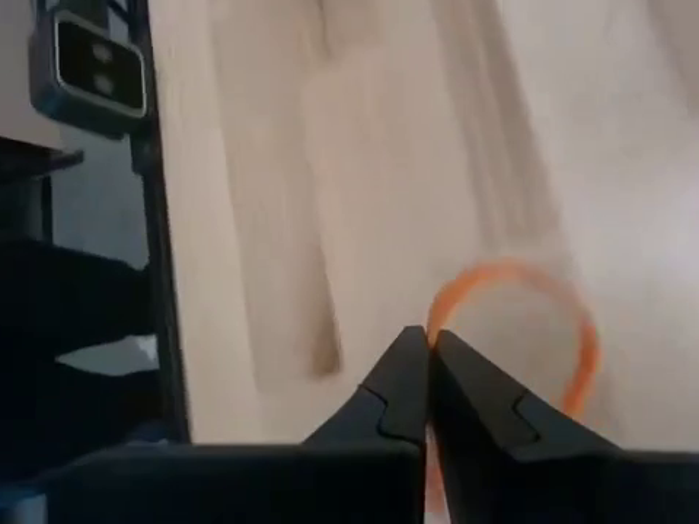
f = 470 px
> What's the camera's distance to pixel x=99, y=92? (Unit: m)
Estimated at 0.243 metres.
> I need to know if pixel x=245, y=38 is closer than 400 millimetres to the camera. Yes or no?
Yes
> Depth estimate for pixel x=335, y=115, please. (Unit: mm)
Approximately 207 millimetres.
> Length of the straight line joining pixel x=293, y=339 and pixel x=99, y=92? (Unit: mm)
It's about 158 millimetres.
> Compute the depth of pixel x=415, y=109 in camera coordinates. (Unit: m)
0.186 metres, roughly.
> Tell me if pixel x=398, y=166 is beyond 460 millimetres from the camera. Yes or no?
No
